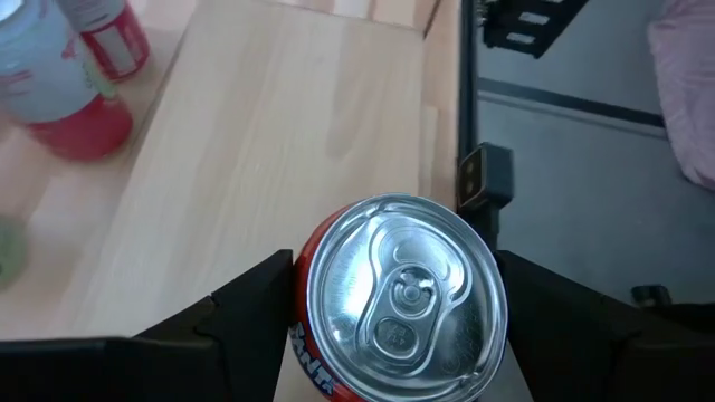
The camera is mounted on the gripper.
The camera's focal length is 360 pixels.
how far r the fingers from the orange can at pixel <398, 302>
1.5 cm.
